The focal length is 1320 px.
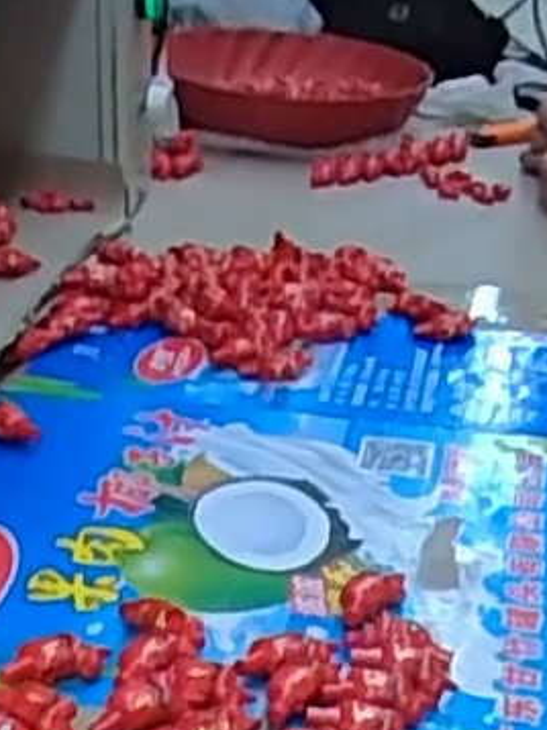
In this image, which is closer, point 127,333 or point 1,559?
point 1,559

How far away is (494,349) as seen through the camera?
740 millimetres

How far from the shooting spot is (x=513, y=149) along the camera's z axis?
1145 millimetres

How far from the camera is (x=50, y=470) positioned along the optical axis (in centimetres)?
58.7

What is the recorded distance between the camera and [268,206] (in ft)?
3.445

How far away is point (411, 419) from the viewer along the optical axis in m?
0.656

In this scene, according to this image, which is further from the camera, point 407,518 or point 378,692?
point 407,518

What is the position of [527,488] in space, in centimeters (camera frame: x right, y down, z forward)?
(11.6, 5.6, 59.9)

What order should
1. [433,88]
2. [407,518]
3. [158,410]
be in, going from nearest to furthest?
[407,518], [158,410], [433,88]

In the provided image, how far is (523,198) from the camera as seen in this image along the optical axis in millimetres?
1027

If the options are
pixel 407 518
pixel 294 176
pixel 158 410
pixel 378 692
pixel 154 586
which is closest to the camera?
pixel 378 692

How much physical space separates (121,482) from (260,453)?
0.070 m

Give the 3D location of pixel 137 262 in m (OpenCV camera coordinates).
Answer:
(-0.076, -0.057, 0.755)

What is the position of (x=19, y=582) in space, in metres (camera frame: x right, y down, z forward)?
(-0.099, 0.085, 0.511)

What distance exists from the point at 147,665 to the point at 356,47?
36.49 inches

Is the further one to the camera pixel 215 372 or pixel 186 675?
pixel 215 372

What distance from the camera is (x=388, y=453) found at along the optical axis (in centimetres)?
62.1

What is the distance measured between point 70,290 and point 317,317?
0.448 feet

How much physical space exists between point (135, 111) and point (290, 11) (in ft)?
1.245

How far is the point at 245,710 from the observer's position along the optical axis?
429mm

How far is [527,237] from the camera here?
3.453 ft

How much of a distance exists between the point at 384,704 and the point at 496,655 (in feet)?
0.225

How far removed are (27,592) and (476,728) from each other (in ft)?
0.595
